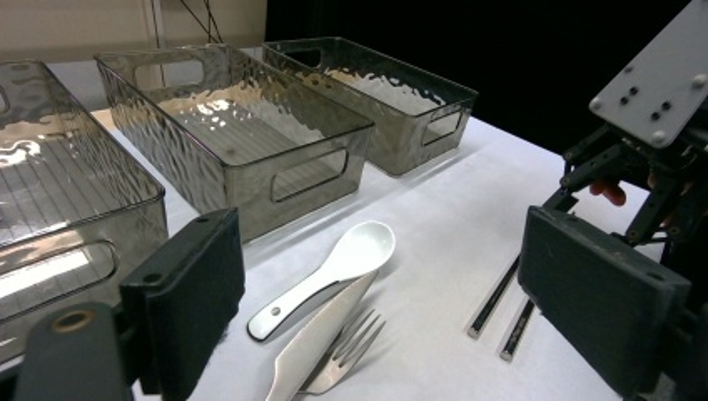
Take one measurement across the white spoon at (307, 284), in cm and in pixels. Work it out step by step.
Real size: about 13.0 cm
Edges: (247, 323), (391, 231)
Size in pixels = sqrt((391 - 247)^2 + (323 - 231)^2) = 171 px
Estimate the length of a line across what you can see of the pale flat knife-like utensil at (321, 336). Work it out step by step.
Real size: about 1.9 cm
Edges: (306, 326), (331, 343)
Size in pixels = sqrt((331 - 306)^2 + (343 - 326)^2) = 30 px
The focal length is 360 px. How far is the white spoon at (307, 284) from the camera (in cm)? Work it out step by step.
Distance from the camera = focal length * real size / size in pixels = 360 * 13.0 / 171 = 27.4 cm
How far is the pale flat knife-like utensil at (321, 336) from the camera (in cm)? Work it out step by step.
Distance from the camera = focal length * real size / size in pixels = 360 * 1.9 / 30 = 22.8 cm
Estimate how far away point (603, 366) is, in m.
0.07
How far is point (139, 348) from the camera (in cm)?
6.2
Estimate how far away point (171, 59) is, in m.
0.42
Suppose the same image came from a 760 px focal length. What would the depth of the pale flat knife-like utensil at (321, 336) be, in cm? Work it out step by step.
Distance from the camera = focal length * real size / size in pixels = 760 * 1.9 / 30 = 48.1 cm
